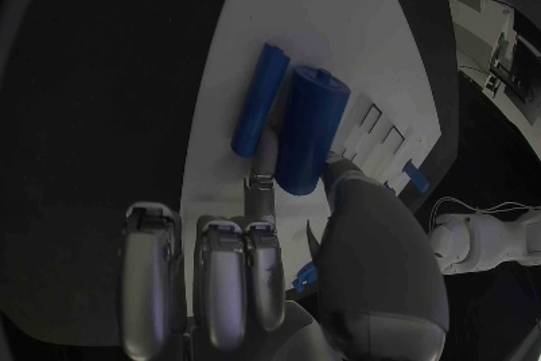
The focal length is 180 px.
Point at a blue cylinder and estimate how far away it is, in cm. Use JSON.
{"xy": [316, 101], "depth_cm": 8.5}
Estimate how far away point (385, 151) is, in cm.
16.4
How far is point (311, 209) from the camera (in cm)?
19.6
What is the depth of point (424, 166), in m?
0.32
